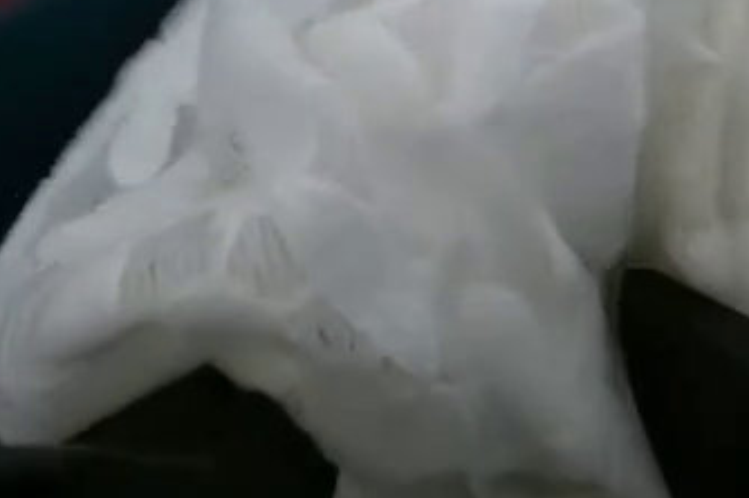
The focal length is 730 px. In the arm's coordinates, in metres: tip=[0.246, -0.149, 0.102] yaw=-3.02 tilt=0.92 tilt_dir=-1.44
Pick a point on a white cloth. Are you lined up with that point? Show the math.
White cloth: at (593, 37)
Spot straight below the gripper: (484, 297)
Offset right in the image ≈ 0.010 m
Offset up in the image ≈ 0.014 m
Image right, in the arm's axes = (cos(yaw), sin(yaw)) = (cos(-3.02), sin(-3.02)) = (-0.993, -0.121)
Image up, in the arm's axes = (-sin(yaw), cos(yaw)) = (0.121, -0.993)
Move = offset right × image right + offset up × image up = 0.010 × (-0.993, -0.121) + 0.014 × (0.121, -0.993) = (-0.008, -0.015) m
Target = tip + move = (0.246, -0.149) + (-0.008, -0.015) = (0.238, -0.164) m
Length of the move = √((-0.008)² + (-0.015)²) = 0.017 m
Lined up (within 0.02 m)? 0.017 < 0.02, so yes
